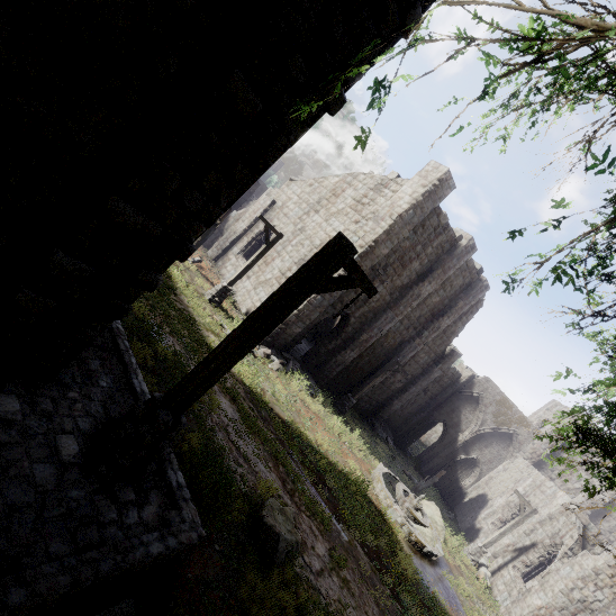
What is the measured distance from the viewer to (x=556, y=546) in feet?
62.2

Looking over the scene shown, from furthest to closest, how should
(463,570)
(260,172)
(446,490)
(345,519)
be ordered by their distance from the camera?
1. (446,490)
2. (463,570)
3. (345,519)
4. (260,172)

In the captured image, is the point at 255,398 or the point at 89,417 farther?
the point at 255,398

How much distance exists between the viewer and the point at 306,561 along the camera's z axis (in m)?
8.24

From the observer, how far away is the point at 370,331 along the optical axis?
21334mm

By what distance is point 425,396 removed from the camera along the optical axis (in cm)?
3030

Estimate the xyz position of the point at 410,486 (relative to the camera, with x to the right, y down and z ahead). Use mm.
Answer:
(6334, 10960, 21903)

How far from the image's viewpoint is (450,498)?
31.1 metres

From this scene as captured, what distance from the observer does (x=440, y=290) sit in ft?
73.7

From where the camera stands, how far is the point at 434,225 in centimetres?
1900

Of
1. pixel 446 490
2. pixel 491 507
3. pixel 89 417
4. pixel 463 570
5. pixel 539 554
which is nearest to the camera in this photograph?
pixel 89 417

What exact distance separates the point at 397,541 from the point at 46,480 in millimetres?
12597

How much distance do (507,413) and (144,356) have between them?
3076cm

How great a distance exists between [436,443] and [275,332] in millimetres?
21647

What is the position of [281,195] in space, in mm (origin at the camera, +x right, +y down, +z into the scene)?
(-1785, -7642, 24536)

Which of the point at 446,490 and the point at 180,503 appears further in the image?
the point at 446,490

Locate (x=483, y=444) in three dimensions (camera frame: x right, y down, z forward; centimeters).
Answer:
(1520, 1179, 3090)

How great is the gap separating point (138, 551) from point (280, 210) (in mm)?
21425

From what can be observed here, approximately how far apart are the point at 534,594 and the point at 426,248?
57.4ft

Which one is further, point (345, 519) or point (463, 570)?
point (463, 570)

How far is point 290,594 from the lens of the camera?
6.94m

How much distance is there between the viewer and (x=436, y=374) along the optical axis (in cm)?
2819

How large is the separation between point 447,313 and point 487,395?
11.9 metres
